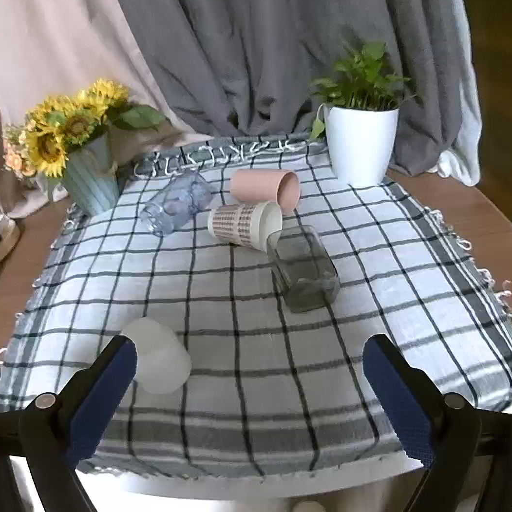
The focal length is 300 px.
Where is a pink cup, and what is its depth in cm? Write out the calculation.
Position in the image: (251, 184)
Endpoints: (231, 177), (299, 195)
Size in the image = √((299 - 231)² + (195 - 177)²) = 70 px
Real size ≈ 11.8 cm
Depth = focal length × real size / size in the image = 300 × 11.8 / 70 = 50.6 cm
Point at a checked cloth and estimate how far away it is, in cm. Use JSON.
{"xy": [275, 395], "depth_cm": 27.1}
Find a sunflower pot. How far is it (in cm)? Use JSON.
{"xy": [91, 184], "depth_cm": 53.5}
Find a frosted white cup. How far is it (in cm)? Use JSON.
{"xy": [161, 356], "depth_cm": 26.0}
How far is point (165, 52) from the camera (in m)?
0.497
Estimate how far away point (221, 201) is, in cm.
54.2
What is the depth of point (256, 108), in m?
0.609
